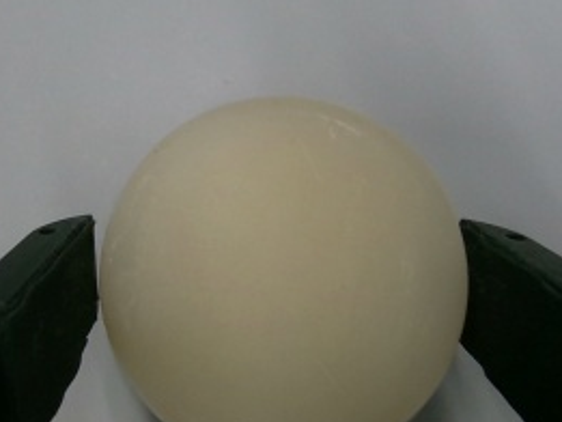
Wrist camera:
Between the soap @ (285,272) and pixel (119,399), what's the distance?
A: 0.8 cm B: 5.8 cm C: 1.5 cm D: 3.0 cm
B

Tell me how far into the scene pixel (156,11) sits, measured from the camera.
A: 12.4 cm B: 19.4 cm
A

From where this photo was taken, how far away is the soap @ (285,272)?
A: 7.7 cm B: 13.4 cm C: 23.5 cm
A

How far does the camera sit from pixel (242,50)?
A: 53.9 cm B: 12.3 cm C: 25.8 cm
B

